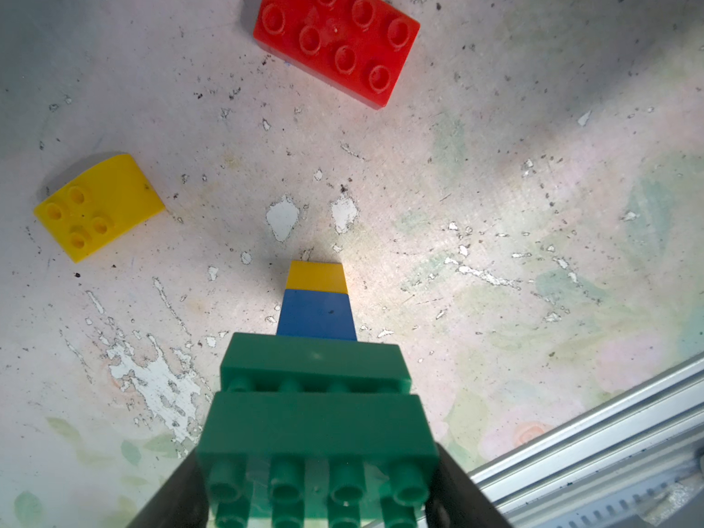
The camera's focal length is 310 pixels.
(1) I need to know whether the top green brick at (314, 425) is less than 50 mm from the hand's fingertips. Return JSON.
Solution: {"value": true}
